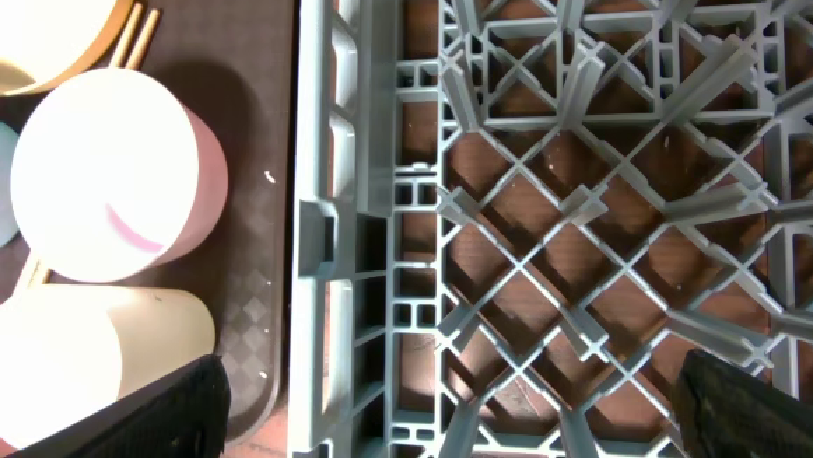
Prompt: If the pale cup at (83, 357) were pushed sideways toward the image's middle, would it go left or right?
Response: right

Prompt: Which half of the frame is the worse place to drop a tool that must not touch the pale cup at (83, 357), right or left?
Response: left

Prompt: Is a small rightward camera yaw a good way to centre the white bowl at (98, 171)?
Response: no

